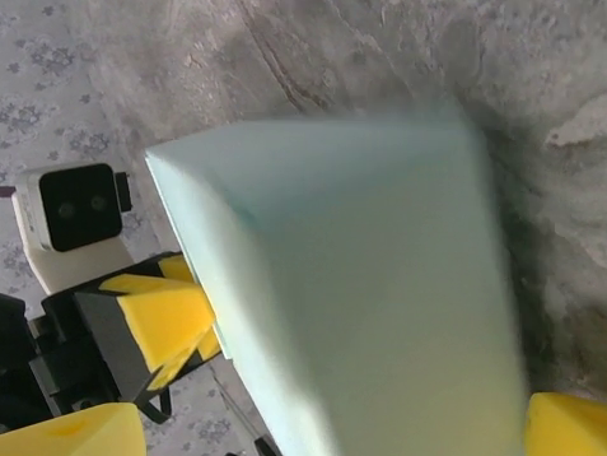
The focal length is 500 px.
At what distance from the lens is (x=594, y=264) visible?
0.08 meters

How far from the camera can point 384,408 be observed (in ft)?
0.28

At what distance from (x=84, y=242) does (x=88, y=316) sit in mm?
47

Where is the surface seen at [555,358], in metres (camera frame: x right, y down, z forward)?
(0.053, 0.027, 0.101)

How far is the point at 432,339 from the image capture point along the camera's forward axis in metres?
0.09

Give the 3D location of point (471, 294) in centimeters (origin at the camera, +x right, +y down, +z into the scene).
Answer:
(3.0, 1.2, 8.7)

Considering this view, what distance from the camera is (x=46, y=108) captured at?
0.65m

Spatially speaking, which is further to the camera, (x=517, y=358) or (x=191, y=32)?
(x=191, y=32)

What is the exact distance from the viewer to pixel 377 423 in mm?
84

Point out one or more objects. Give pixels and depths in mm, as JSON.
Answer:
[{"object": "box", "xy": [351, 308], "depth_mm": 78}]

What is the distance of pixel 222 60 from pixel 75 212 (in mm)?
116

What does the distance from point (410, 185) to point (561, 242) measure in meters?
0.03

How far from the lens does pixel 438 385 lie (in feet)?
0.29

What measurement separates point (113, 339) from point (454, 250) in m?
0.18

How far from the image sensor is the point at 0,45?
63.2 cm

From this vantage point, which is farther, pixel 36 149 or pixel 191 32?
pixel 36 149

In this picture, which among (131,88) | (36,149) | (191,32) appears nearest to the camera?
(191,32)

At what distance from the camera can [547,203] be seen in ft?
0.29
